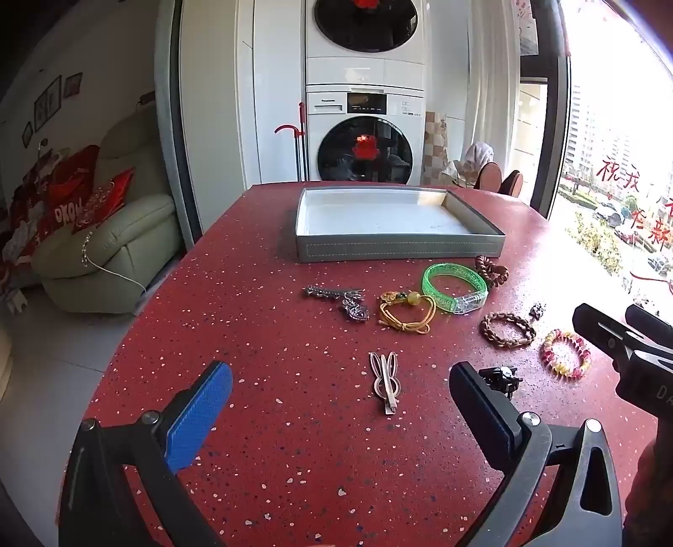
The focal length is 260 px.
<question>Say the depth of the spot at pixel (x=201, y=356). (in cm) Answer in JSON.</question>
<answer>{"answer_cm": 20.5}</answer>
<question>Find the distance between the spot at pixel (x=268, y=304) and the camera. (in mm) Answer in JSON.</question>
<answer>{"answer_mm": 260}</answer>
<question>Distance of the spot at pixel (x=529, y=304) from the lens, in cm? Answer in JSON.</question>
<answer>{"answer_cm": 25.0}</answer>
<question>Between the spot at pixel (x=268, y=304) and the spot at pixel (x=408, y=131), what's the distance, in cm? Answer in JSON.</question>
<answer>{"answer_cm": 127.9}</answer>
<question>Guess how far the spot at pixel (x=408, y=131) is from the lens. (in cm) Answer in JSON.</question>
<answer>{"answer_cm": 113.8}</answer>
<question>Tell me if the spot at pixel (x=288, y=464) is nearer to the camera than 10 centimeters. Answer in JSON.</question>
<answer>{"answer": false}</answer>
